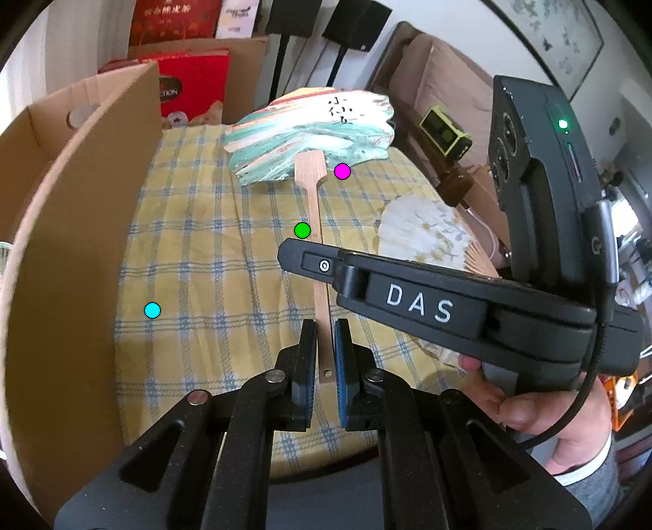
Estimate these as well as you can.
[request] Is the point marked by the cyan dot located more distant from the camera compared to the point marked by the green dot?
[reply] Nope
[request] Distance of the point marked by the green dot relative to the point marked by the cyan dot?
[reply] 6.1 inches
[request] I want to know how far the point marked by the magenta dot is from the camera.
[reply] 12.5 inches
